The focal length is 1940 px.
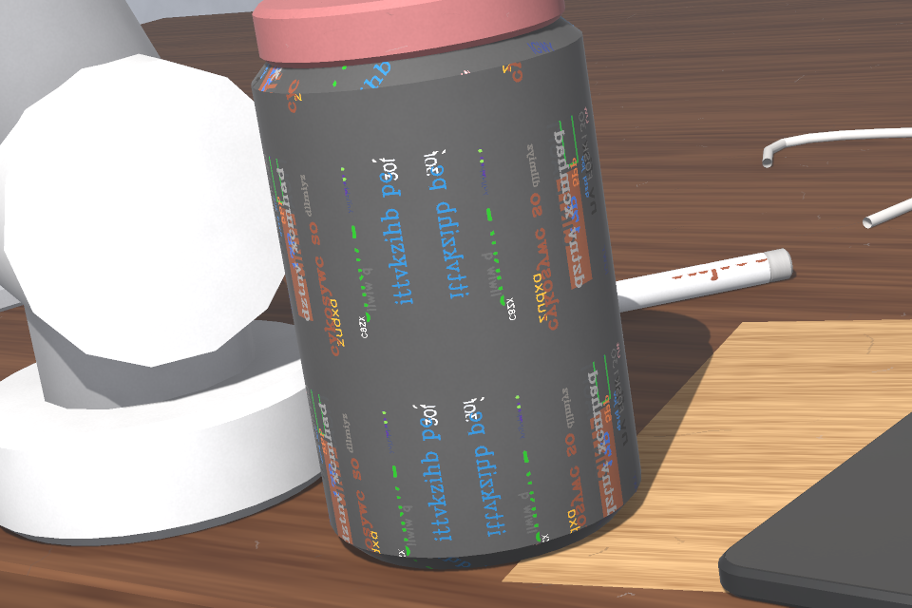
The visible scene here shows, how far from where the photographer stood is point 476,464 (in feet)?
1.614

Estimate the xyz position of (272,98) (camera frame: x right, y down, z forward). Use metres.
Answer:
(-0.046, -0.052, 0.487)

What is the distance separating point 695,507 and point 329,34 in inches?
6.39

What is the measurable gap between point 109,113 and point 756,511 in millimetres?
207

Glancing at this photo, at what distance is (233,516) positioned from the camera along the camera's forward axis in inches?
22.22

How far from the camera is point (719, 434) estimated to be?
1.884ft

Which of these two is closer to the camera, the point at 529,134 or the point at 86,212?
the point at 529,134

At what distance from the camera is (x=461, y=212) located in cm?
47.5

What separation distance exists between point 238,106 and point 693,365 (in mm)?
184

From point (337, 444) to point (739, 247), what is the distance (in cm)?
31.1

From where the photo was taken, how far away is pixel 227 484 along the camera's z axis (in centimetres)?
56.0

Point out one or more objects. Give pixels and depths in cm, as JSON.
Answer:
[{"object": "marker", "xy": [704, 279], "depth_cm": 71.3}]

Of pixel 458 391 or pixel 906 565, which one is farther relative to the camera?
pixel 458 391

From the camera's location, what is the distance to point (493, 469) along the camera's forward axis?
49.3cm

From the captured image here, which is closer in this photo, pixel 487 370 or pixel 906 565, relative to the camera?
pixel 906 565

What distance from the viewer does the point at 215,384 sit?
1.905 ft

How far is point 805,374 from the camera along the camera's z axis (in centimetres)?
61.5

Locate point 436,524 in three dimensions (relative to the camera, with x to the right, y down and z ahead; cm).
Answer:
(-0.5, 5.7, 49.8)
